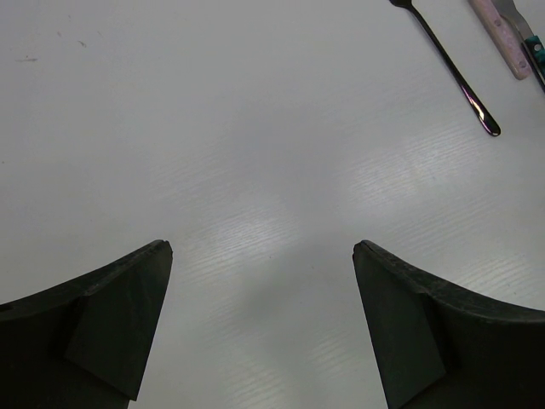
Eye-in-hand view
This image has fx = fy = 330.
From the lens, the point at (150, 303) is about 12.7 cm away.
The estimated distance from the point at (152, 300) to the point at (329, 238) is 19.3 cm.
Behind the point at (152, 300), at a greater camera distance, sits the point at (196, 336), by 15.8 cm.
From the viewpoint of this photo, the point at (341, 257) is 29.3 cm away.
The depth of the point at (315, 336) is 28.5 cm.
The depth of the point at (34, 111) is 31.5 cm.
